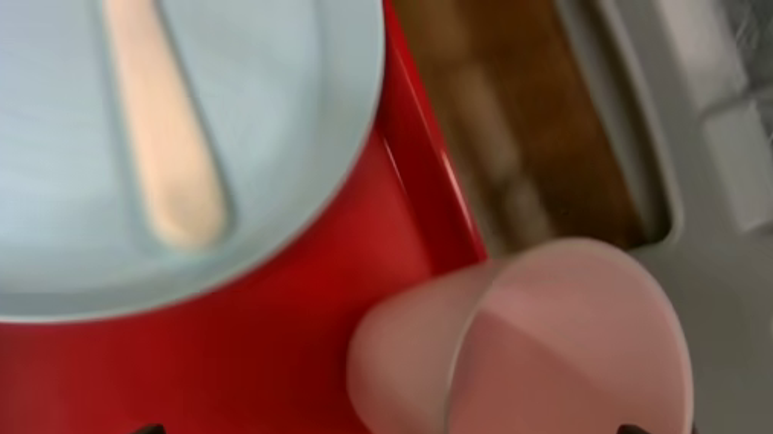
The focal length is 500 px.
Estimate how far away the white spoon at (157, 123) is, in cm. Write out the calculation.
Real span ≈ 2.0 cm
Opposite edges: (128, 130), (196, 114)
Apparent span = √((196 - 128)² + (130 - 114)²) = 70 px
Distance from the camera = focal length × real span / apparent span = 500 × 2.0 / 70 = 14.3 cm
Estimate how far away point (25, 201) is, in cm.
13.4
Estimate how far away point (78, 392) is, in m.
0.14
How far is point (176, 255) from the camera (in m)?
0.15
